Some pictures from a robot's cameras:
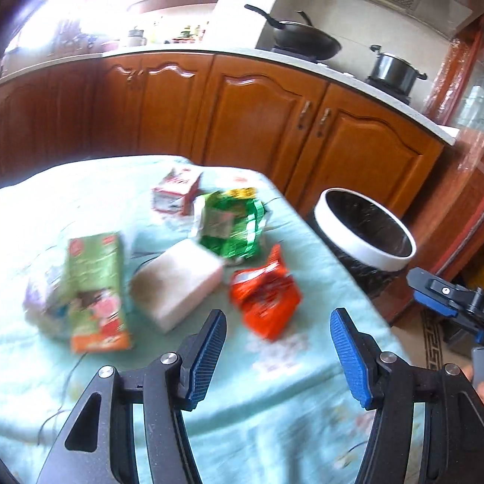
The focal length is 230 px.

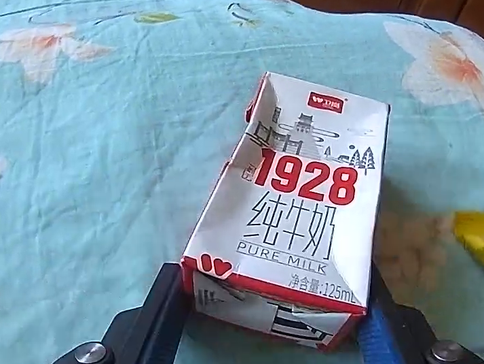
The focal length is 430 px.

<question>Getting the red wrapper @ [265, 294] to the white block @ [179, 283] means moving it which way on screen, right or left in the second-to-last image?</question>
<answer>left</answer>
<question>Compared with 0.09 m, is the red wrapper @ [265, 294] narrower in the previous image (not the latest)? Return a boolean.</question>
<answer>true</answer>
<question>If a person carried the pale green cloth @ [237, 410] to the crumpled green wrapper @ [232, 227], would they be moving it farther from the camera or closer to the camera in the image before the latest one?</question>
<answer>farther</answer>
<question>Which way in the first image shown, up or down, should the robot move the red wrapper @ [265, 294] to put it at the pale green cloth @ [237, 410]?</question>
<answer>down</answer>
